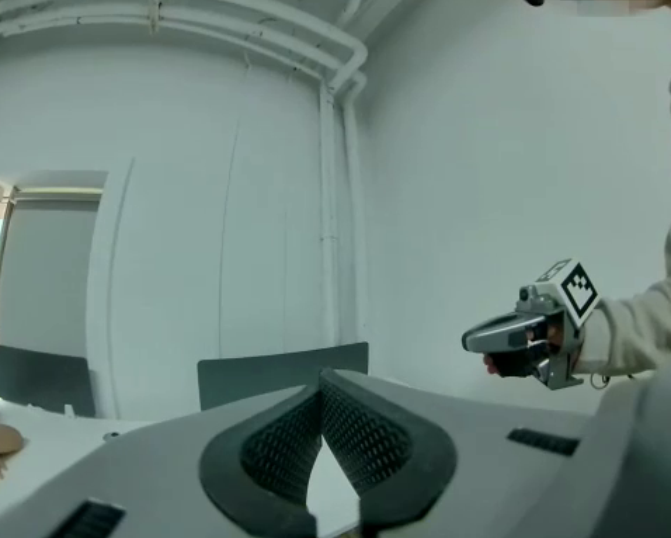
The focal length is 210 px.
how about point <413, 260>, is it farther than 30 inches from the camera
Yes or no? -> Yes
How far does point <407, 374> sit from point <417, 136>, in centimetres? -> 134.9 centimetres
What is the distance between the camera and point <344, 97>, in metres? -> 1.395 metres
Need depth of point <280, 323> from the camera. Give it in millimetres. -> 973 millimetres
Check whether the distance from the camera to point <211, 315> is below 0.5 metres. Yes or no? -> No
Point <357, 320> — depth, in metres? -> 1.155 metres
